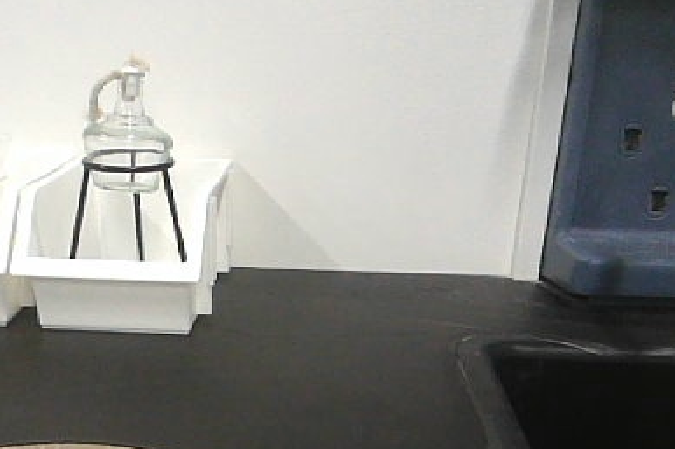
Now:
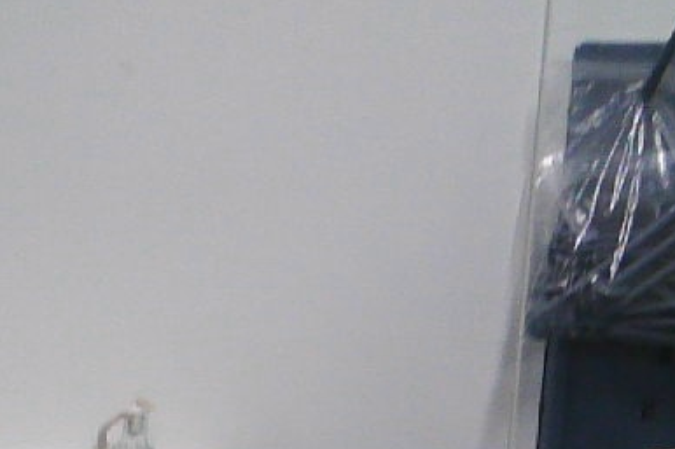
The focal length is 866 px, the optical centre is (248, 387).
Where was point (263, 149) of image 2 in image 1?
out of view
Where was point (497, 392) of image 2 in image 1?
[523, 68]
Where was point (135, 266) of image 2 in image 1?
out of view
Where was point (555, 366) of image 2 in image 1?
[588, 28]
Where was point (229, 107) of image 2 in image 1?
out of view
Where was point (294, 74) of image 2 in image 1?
out of view
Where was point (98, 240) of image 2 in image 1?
out of view
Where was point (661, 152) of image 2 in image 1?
out of view
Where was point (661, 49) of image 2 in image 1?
out of view
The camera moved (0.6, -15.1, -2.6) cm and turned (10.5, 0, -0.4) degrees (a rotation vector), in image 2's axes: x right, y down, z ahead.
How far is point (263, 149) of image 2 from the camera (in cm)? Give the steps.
In image 1: out of view, so can't triangulate
Depth by eye ≈ 86.4 cm
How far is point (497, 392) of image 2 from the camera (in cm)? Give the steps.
In image 1: (523, 68)
Lens distortion: small
Corrected for the turn = (523, 68) rotated by (-10.5, 0, 0.4) degrees = (511, 240)
Shift in y = 240 - 392 = -152 px
Pixels from centre = 240 - 387 = -147 px
Depth = (focal length * move down - pixels from centre * move ahead) / shift = (866 * (-15.1) - (-147) * (-2.6)) / (-152) = (-13076.6 - 382.2) / (-152) = -13458.8 / (-152) = 88.5 cm
